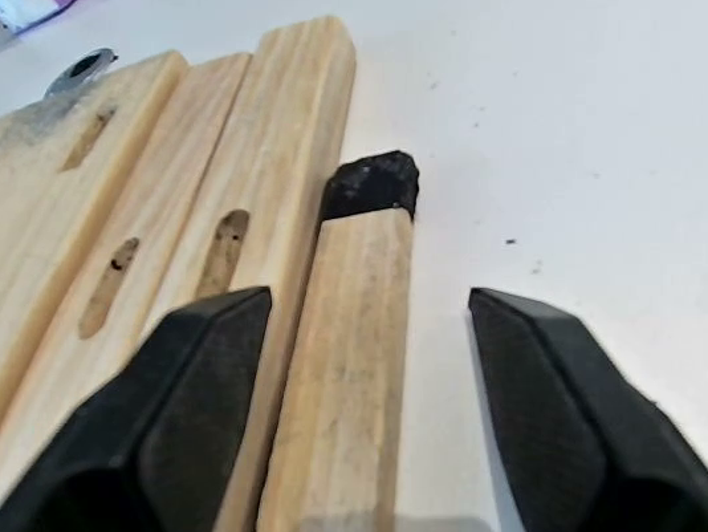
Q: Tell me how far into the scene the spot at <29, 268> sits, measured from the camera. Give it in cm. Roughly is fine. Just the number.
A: 13
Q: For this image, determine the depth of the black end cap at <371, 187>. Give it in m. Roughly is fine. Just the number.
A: 0.12
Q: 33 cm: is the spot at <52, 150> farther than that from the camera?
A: No.
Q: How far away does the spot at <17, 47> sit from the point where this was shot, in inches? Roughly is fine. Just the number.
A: 18
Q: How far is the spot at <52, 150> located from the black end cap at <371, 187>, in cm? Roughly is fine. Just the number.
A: 15
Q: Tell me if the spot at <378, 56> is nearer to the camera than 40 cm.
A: Yes.
